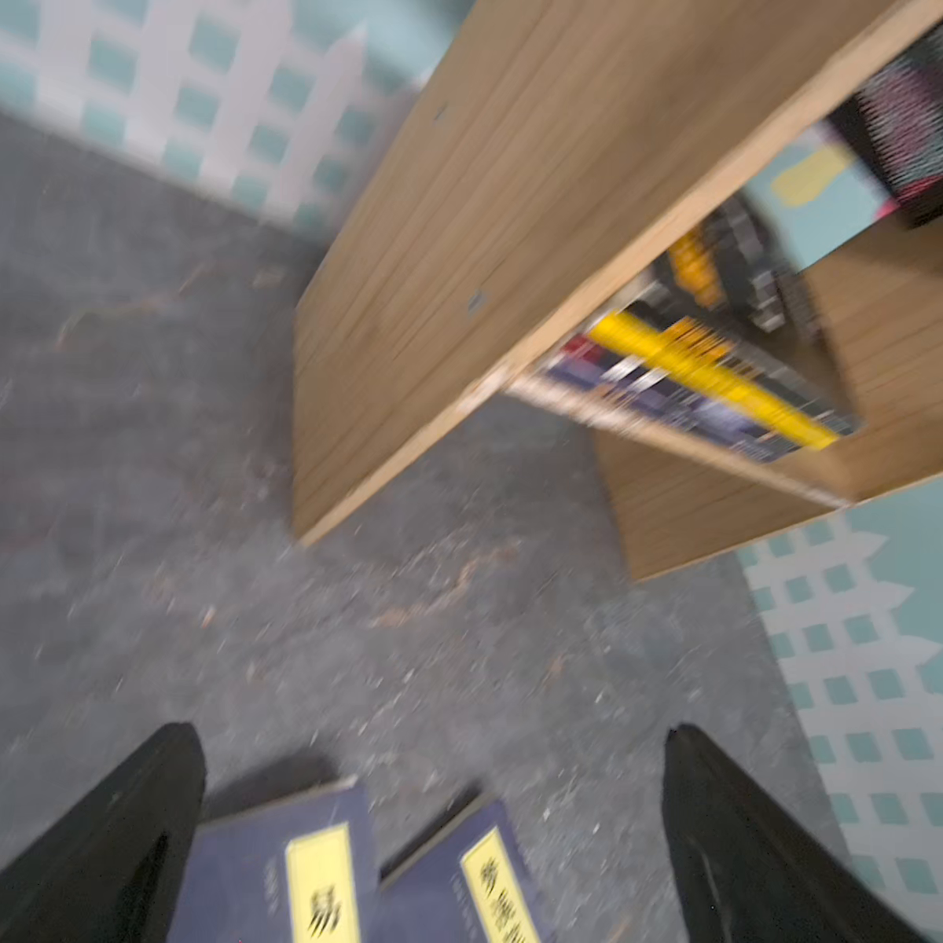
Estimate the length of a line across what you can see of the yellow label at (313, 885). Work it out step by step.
True size ≈ 3.2 cm
Edge pixels: (288, 888), (353, 882)
Size in pixels = √((353 - 288)² + (888 - 882)²) = 65 px
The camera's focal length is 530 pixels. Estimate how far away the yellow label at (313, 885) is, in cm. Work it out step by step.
Distance from the camera = focal length · true size / size in pixels = 530 · 3.2 / 65 = 26.1 cm
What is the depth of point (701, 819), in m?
0.08
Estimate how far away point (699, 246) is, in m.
0.23
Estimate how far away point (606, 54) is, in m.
0.19
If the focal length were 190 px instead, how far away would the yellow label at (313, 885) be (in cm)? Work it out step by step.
Distance from the camera = focal length · true size / size in pixels = 190 · 3.2 / 65 = 9.4 cm
